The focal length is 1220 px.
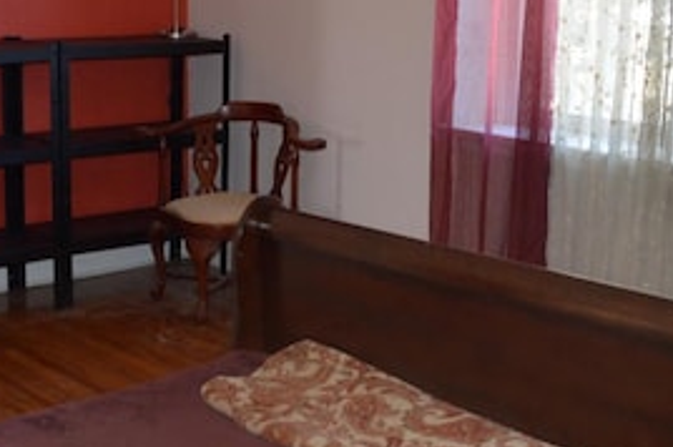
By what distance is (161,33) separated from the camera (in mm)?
5458

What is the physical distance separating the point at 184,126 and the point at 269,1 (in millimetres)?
707

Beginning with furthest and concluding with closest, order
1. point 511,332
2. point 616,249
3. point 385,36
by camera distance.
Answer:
point 385,36, point 616,249, point 511,332

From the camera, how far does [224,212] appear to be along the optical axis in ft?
15.7

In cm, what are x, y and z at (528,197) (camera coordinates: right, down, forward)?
(64, -9, 416)

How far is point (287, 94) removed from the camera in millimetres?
5237

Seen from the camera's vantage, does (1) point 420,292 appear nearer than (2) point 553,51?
Yes

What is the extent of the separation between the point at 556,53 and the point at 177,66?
2120mm

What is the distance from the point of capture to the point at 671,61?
12.3 feet

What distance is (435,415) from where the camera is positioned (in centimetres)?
252

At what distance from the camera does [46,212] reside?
5.32 metres

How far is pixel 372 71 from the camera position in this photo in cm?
484

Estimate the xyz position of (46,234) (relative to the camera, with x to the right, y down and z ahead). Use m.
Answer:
(-1.22, 0.05, 5.05)

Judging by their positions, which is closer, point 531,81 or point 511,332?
point 511,332

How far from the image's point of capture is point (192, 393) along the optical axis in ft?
8.85

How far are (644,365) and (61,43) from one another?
3.13m

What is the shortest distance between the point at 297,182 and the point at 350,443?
2.82m

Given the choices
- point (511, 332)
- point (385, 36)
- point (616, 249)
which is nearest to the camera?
point (511, 332)

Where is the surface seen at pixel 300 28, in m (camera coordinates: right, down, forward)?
(-0.15, -0.82, 5.11)

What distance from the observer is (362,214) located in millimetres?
4997

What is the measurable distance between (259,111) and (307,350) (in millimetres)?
2448

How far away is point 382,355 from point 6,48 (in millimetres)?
2478

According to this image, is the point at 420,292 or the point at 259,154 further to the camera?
the point at 259,154
